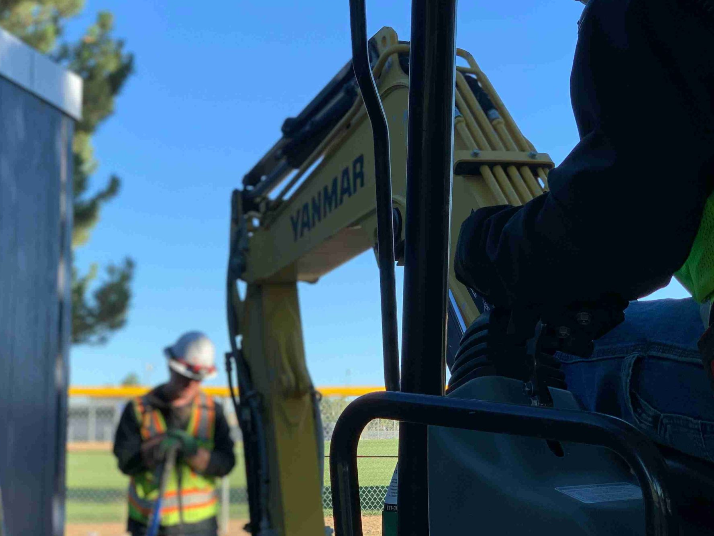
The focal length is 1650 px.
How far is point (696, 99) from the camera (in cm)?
203.7
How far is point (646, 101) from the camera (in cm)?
205.0
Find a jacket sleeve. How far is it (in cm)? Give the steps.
Position in the image: (619, 160)
Opposite edges: (533, 308), (696, 18)
Apparent size = √((696 - 533)² + (308 - 18)²) = 333 px
Physical size ≈ 41.9 cm
Distance = focal length · physical size / apparent size = 1650 · 41.9 / 333 = 207.6 cm
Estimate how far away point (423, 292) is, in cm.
208.6
